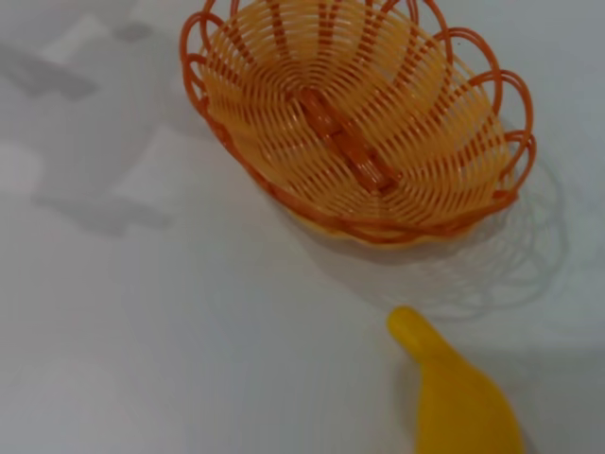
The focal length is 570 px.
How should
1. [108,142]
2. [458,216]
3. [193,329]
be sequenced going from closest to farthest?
1. [458,216]
2. [193,329]
3. [108,142]

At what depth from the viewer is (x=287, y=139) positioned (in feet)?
0.917

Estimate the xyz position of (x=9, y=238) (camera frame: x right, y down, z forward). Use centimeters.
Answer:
(-13.7, 0.5, 26.6)

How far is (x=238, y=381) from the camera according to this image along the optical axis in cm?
22.1

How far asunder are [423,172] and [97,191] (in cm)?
15.5

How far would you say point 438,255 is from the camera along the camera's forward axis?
0.246 m

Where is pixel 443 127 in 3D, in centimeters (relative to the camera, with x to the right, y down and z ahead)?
(6.3, -4.7, 26.8)

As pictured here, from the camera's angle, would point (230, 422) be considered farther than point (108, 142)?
No

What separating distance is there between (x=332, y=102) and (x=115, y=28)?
0.483 ft

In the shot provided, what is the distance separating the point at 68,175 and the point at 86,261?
0.053 m

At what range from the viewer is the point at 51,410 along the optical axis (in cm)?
22.0

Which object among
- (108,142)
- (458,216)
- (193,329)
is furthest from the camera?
(108,142)

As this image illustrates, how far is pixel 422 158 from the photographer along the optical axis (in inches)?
10.50

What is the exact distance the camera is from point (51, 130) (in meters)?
0.302

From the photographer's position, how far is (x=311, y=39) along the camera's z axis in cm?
30.3

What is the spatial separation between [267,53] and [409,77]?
0.075 metres

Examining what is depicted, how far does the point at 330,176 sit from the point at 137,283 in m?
0.099

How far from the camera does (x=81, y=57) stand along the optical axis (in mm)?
332

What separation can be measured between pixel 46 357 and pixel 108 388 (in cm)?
3.1

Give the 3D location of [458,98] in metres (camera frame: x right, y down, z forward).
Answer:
(0.068, -0.059, 0.264)

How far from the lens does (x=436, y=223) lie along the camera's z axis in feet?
0.670

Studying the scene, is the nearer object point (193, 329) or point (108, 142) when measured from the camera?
point (193, 329)
